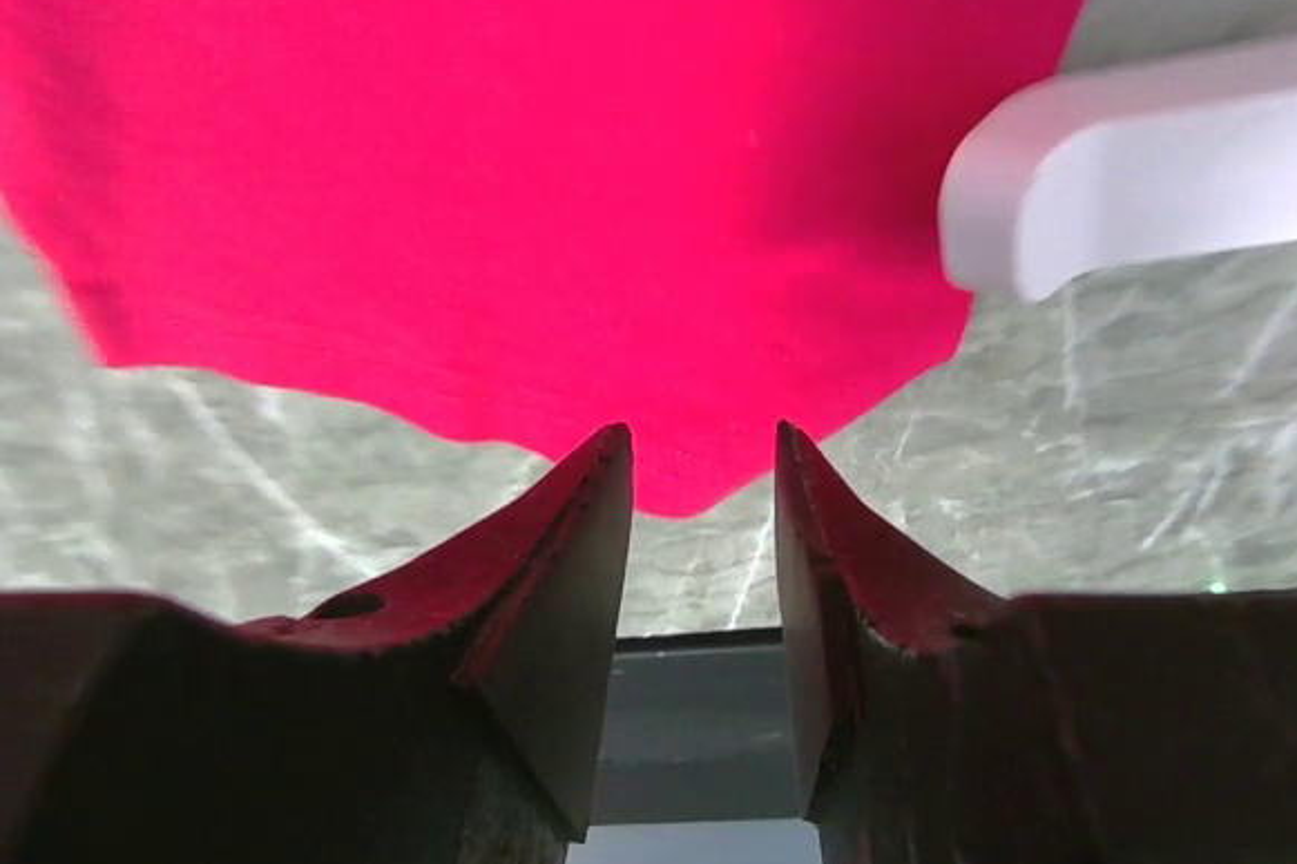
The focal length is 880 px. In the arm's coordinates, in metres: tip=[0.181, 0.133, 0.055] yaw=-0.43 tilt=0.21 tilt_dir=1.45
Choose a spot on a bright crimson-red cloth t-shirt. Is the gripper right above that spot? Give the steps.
Bright crimson-red cloth t-shirt: pixel (539, 126)
Going straight down, the gripper lands at: (723, 294)
Error right in the image ≈ -0.034 m
Error up in the image ≈ 0.037 m
Image right, in the arm's axes = (cos(yaw), sin(yaw)) = (cos(-0.43), sin(-0.43)) = (0.909, -0.417)
Image up, in the arm's axes = (-sin(yaw), cos(yaw)) = (0.417, 0.909)
Move = error right * image right + error up * image up = -0.034 * (0.909, -0.417) + 0.037 * (0.417, 0.909) = (-0.015, 0.048) m
Goal = tip + move = (0.181, 0.133) + (-0.015, 0.048) = (0.166, 0.181) m
Length of the move = sqrt((-0.015)^2 + 0.048^2) = 0.050 m
Lined up (within 0.02 m)? 0.050 >= 0.02, so no
